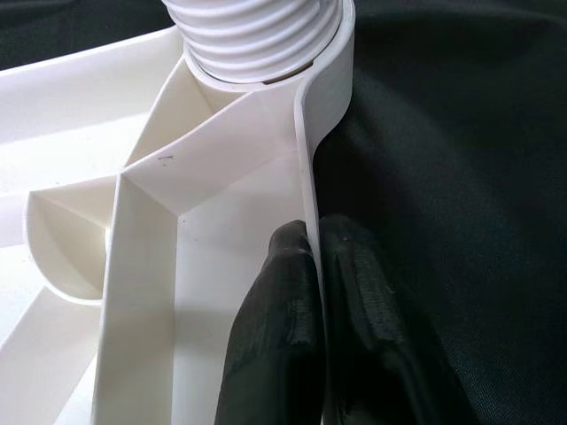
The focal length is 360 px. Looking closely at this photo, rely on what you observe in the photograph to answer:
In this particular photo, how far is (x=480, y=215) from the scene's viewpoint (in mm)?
120

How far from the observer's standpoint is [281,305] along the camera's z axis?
6.0cm

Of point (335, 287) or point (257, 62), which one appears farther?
point (257, 62)

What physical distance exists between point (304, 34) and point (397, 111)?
0.06 m

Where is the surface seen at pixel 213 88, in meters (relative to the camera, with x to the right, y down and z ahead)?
(-0.027, -0.045, 0.131)

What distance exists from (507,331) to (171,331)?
0.362ft

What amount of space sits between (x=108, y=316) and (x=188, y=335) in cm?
3.3

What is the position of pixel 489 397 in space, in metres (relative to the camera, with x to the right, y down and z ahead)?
(0.056, 0.052, 0.100)

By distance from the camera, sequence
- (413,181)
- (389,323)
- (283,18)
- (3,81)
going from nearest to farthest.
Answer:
(389,323)
(283,18)
(413,181)
(3,81)

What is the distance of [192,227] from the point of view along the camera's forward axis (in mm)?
150

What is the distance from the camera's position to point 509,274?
0.11 m

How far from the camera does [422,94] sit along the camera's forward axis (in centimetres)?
14.5

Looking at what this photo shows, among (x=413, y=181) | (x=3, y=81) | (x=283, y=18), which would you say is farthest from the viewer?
(x=3, y=81)

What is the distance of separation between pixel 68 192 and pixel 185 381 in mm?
88

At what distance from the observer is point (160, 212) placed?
0.15 meters

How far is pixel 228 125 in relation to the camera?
0.406 feet

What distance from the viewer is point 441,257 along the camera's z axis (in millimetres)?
118

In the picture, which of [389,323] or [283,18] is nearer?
[389,323]

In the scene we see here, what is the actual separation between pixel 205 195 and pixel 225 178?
12mm

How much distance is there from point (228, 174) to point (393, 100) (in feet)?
0.24

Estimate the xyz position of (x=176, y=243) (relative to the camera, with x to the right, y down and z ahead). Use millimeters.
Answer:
(-47, 13, 151)

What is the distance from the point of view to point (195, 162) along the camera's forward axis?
13.6cm

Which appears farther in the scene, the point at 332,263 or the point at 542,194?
the point at 542,194
